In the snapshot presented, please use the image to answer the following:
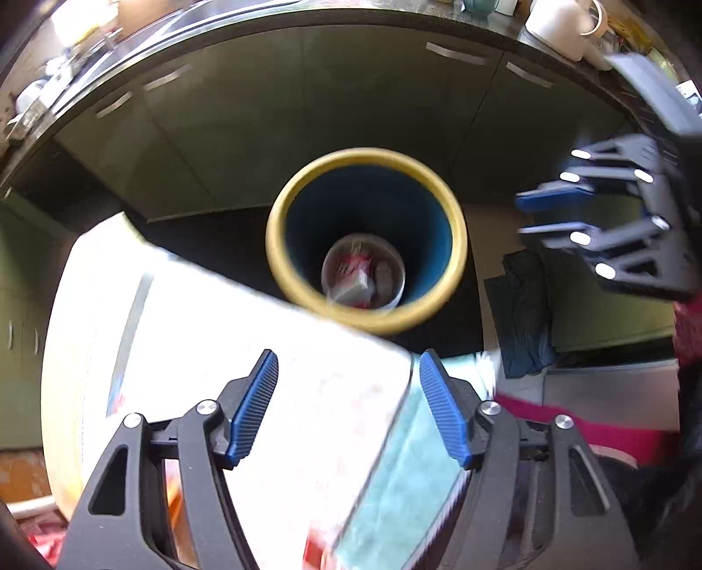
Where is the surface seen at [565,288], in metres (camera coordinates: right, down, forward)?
(0.857, 0.002, 0.810)

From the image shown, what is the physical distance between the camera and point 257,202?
94.3 cm

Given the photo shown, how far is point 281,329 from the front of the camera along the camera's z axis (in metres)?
0.224

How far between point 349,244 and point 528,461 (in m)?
0.405

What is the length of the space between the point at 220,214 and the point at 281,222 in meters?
0.844

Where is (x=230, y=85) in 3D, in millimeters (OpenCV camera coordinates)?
(-259, -444, 425)

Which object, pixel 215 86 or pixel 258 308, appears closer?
pixel 258 308

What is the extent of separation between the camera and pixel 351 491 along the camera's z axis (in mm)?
188

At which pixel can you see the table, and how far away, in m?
[246,351], 0.219 m

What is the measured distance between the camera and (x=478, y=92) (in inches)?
17.47

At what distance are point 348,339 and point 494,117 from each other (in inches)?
26.41

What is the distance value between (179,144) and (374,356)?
0.765m

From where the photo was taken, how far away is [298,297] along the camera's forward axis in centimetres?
27.7

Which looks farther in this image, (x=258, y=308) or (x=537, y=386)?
(x=537, y=386)

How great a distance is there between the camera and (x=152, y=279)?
0.770ft

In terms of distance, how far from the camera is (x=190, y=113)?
0.475 metres

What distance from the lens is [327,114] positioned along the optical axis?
21.69 inches

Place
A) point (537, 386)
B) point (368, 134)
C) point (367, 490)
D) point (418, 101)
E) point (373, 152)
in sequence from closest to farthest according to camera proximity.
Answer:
point (367, 490), point (373, 152), point (418, 101), point (368, 134), point (537, 386)
